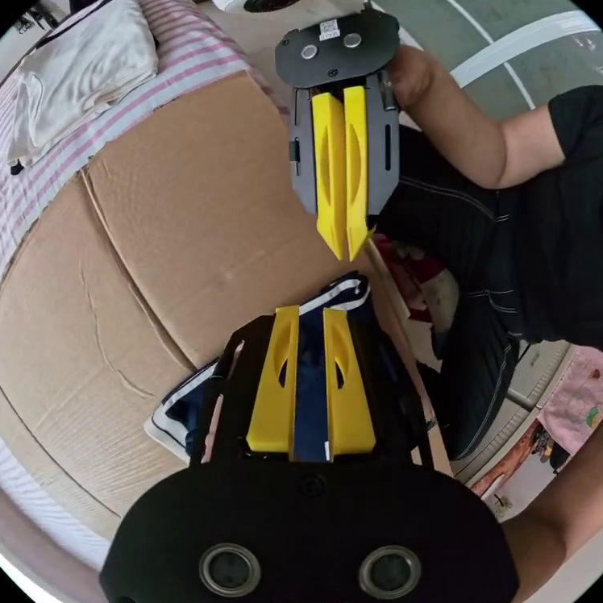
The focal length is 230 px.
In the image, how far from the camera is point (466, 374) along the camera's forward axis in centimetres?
56.2

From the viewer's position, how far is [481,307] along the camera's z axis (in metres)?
0.542

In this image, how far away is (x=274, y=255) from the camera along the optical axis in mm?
295

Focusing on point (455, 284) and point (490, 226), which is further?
point (455, 284)

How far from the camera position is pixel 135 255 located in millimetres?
256

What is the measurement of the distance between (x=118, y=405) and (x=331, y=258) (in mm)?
424

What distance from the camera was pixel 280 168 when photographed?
0.911ft

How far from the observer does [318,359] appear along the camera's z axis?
0.276m

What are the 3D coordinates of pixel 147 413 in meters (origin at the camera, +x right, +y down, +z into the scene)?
(-0.256, 0.183, 0.296)

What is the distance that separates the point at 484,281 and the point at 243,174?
2.087 ft

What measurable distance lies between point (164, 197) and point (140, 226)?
0.166 feet

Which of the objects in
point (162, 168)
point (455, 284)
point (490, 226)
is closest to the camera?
point (162, 168)

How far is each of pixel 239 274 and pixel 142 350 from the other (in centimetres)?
18.4

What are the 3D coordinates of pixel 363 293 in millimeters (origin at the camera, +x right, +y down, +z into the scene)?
(72, -10, 256)

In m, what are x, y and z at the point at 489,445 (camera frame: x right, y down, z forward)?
(1.012, 0.760, 0.796)

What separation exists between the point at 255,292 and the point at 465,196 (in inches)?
19.31

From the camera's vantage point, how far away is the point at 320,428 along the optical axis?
29.7 centimetres

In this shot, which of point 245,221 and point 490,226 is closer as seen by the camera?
point 245,221

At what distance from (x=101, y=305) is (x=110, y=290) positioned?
0.029 m

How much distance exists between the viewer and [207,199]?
26.6cm

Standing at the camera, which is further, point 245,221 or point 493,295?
point 493,295

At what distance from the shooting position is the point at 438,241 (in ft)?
1.583

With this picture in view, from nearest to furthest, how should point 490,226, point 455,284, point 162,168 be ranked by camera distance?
point 162,168
point 490,226
point 455,284
